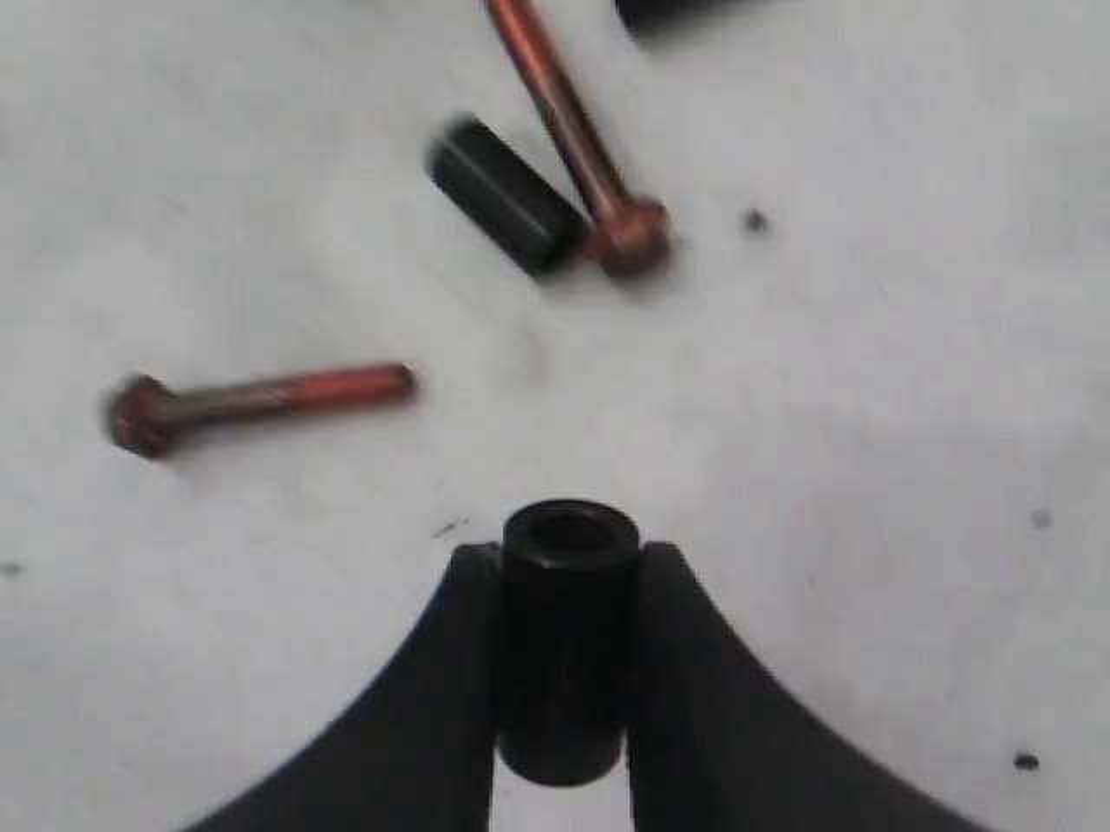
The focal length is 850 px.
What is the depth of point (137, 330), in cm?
22.4
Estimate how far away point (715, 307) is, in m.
0.192
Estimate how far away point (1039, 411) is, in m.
0.175
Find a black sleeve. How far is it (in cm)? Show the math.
Position in the image: (564, 668)
Endpoints: (546, 784), (579, 500)
Span in the image = √((579 - 546)² + (784 - 500)²) = 286 px
Physical span ≈ 3.5 cm
Depth = focal length · physical span / span in the image = 850 · 3.5 / 286 = 10.4 cm
